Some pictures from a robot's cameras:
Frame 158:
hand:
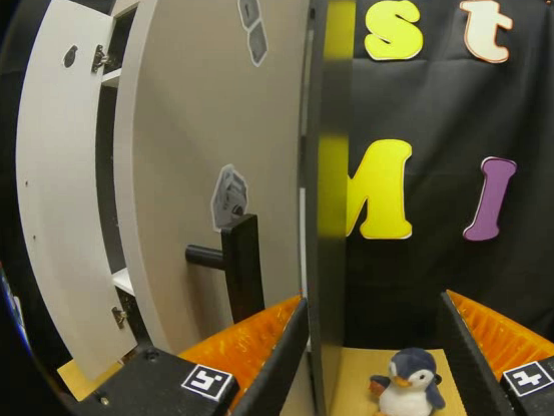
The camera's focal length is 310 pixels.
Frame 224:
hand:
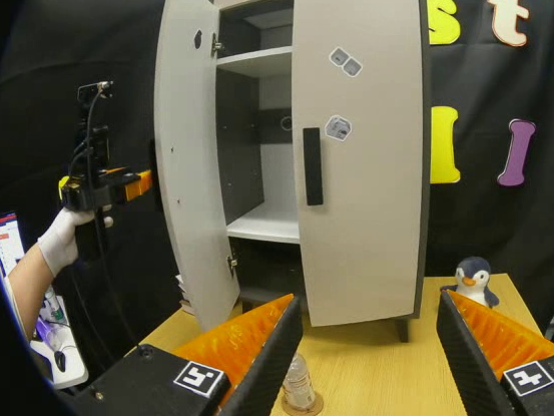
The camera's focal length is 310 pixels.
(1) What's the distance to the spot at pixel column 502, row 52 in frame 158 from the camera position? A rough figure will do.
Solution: about 60 cm
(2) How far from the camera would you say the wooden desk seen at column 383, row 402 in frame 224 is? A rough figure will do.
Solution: about 48 cm
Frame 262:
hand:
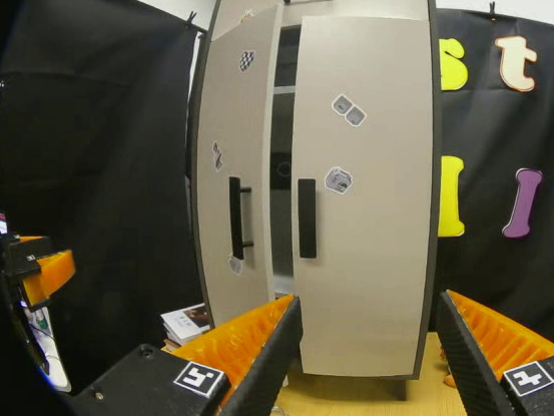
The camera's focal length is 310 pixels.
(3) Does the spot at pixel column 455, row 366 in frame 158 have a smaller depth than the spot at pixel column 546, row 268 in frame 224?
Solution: yep
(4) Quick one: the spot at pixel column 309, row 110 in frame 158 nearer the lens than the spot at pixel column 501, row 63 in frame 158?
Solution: yep
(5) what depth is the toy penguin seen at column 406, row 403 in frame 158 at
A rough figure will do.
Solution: about 43 cm
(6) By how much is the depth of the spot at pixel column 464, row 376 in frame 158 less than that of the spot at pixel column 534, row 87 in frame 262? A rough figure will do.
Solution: 64 cm
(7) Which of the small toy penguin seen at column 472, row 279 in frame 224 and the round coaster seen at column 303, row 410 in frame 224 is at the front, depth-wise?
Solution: the round coaster
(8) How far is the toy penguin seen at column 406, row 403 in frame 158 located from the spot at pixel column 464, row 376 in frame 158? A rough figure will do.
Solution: about 53 cm
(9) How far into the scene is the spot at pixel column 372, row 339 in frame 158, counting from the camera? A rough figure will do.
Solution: about 93 cm
